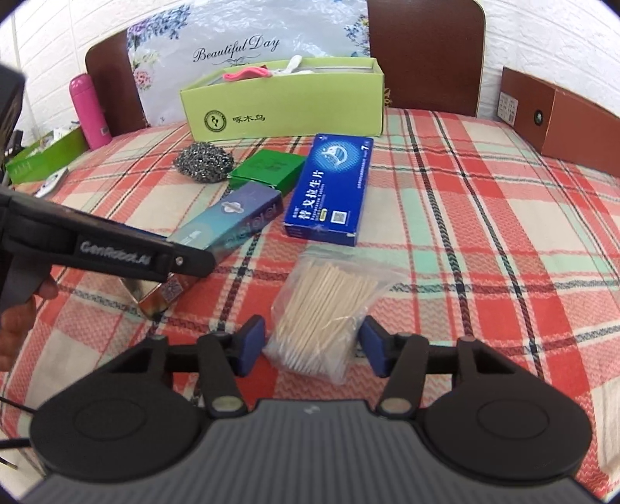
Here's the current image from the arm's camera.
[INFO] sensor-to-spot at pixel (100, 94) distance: 48.9 centimetres.
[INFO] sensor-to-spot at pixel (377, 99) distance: 31.9 centimetres.
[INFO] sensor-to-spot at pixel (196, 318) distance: 17.9 centimetres.
